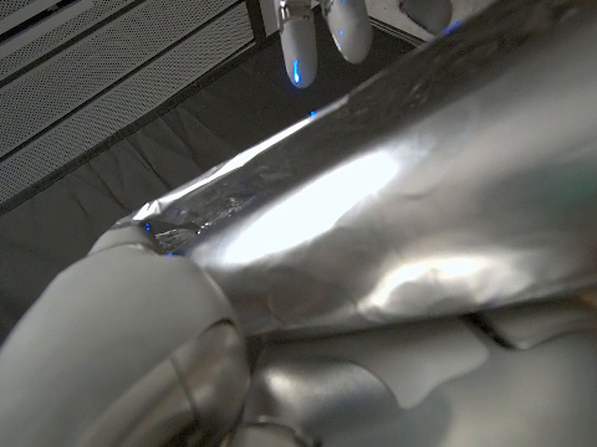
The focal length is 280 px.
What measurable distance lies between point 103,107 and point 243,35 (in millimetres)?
702

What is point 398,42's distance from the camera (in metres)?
0.80

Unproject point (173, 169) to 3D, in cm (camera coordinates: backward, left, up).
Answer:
(-65.7, 29.1, 11.5)

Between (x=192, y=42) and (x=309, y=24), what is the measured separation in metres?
1.42

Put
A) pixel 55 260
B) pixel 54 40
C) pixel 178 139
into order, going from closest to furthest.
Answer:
pixel 55 260, pixel 178 139, pixel 54 40

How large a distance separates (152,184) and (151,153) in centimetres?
8.7

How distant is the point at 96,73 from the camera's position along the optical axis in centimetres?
122.7

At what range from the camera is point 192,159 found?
0.67m

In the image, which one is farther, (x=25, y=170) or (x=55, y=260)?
(x=25, y=170)

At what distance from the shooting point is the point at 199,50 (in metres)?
1.31

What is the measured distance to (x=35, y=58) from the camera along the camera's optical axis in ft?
3.58

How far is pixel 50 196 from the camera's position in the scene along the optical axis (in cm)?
64.0

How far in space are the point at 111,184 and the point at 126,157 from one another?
74 millimetres

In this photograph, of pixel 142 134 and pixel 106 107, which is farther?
pixel 106 107

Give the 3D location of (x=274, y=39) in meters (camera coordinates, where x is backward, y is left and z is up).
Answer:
(-0.854, 0.072, 0.513)

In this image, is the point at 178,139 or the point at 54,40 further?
the point at 54,40

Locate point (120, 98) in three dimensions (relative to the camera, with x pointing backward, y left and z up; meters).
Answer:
(-1.261, 0.790, 0.508)

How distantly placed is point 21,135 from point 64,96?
24.1 cm

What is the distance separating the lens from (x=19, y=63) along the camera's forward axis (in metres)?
1.07

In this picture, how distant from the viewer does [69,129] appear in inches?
48.27

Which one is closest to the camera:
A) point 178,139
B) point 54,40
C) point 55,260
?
point 55,260

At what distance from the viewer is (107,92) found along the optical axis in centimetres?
127.3

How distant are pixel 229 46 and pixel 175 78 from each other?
11.41 inches
